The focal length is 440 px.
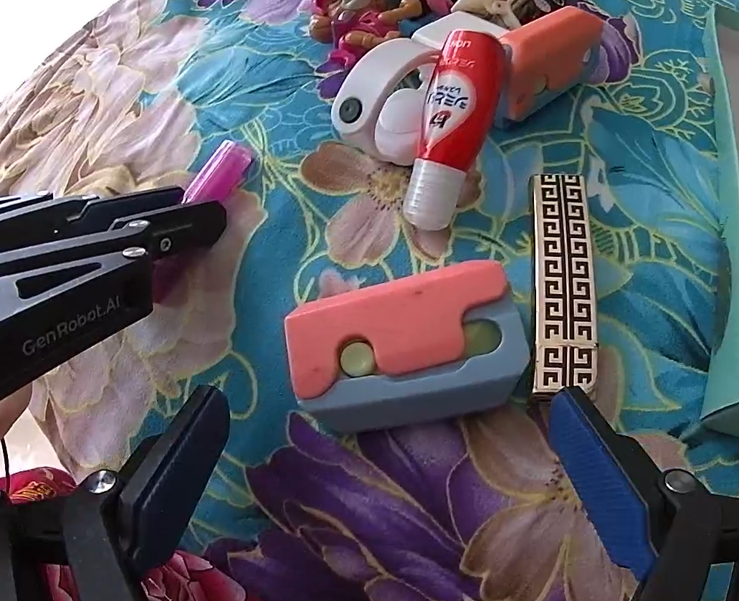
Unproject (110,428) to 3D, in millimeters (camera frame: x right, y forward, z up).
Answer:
(-108, 155, -55)

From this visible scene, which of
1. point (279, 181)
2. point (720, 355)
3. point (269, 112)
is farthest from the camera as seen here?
point (269, 112)

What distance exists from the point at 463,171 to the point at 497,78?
37 millimetres

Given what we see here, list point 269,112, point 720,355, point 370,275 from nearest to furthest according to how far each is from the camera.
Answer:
point 720,355
point 370,275
point 269,112

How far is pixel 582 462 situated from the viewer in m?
0.089

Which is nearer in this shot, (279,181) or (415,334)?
(415,334)

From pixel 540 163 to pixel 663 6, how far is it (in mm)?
188

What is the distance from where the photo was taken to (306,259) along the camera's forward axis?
0.165 m

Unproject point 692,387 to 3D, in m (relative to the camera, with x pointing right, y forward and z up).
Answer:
(0.107, 0.116, -0.031)

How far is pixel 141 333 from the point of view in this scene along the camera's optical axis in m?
0.169

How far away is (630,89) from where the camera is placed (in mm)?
172

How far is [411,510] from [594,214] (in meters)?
0.123

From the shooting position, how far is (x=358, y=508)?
12.5 cm

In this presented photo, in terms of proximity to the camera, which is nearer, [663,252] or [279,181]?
[663,252]

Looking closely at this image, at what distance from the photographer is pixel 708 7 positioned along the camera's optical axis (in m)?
0.184

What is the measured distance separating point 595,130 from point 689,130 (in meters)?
0.052

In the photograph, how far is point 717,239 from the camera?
131mm

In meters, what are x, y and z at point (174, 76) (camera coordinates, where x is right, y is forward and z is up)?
(-0.131, 0.243, 0.146)

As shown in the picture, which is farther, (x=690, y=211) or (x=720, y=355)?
(x=690, y=211)

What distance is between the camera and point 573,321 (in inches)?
4.83

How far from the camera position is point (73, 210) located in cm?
14.7

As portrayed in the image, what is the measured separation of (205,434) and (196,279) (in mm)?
91

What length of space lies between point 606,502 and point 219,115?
0.773ft
